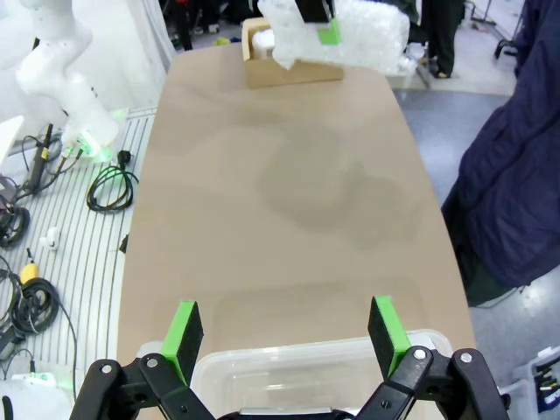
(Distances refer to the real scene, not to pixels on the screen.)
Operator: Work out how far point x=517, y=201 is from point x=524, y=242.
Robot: About 94 mm.
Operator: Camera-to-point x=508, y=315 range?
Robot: About 1278 mm.
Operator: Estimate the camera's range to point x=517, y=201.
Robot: About 506 mm.
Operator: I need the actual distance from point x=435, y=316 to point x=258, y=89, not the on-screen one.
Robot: About 644 mm.
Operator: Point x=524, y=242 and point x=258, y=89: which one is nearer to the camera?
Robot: Point x=524, y=242.
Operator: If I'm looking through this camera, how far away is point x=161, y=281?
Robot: About 522 mm.
